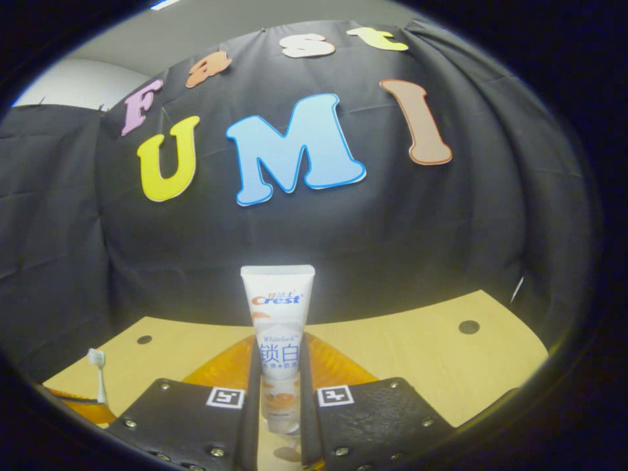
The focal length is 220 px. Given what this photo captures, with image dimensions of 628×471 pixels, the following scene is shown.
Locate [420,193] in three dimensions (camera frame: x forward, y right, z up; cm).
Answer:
(49.0, 28.2, 12.3)

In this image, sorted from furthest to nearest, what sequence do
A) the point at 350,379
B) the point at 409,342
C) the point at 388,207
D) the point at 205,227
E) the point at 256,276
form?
1. the point at 205,227
2. the point at 388,207
3. the point at 409,342
4. the point at 256,276
5. the point at 350,379

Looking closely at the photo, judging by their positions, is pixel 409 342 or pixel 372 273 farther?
pixel 372 273

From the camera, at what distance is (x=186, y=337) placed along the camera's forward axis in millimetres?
407

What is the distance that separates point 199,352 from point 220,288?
25.3cm

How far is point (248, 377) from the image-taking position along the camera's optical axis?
0.077 m

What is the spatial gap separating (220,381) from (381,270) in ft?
1.639

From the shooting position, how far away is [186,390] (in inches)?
2.03

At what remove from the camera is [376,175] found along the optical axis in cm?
49.8

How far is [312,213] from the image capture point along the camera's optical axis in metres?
0.526

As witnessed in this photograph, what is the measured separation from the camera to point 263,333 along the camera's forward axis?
0.360 ft

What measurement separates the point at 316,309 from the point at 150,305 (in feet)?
2.182

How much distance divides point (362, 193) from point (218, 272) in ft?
1.550

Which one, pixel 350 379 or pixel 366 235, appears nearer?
pixel 350 379

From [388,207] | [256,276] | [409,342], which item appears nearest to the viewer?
[256,276]

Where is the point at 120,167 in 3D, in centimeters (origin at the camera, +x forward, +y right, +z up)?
(59.9, -84.9, 37.4)

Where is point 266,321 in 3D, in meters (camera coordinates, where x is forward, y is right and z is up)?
(0.108, -0.025, -0.055)

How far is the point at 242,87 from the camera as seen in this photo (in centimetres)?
53.4

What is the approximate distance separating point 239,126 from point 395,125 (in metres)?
0.455

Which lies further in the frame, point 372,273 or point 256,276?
point 372,273

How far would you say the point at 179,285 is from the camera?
0.591 m

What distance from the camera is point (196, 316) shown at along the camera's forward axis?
23.25 inches

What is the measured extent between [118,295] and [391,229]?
1.137m
